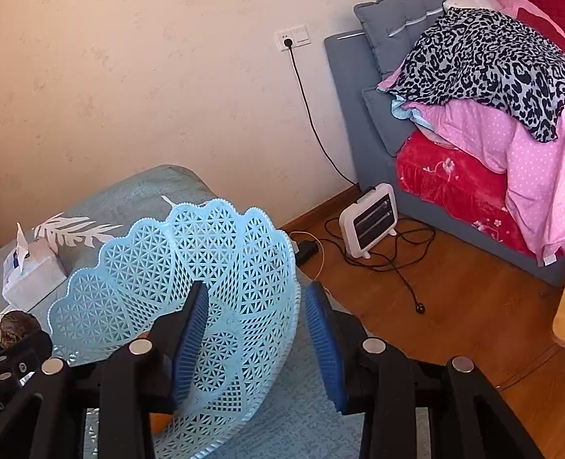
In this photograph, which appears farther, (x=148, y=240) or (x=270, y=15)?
(x=270, y=15)

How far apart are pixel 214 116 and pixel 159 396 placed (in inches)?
47.68

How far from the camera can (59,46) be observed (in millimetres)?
724

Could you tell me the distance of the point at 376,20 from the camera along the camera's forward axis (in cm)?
106.6

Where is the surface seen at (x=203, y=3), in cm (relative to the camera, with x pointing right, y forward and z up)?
(-29.3, 93.1, 89.9)

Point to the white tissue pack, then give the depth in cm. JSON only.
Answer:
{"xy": [31, 270], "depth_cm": 28.4}

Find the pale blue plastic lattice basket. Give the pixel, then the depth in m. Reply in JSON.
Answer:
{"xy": [238, 255], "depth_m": 0.227}

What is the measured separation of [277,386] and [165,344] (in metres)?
0.11

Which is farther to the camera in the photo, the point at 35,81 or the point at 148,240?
the point at 35,81

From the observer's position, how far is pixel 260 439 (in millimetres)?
139

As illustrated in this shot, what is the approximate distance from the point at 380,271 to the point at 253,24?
3.825 feet

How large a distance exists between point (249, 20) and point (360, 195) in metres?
1.07

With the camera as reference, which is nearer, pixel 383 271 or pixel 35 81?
pixel 35 81

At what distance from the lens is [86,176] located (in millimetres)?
965

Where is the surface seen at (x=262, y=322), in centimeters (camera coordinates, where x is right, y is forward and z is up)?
(-1.2, 18.9, -6.0)

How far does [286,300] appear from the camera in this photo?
0.16 m

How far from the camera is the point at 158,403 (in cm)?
6.2

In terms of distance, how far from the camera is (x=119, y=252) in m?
0.25

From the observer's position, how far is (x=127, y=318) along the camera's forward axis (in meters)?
0.23
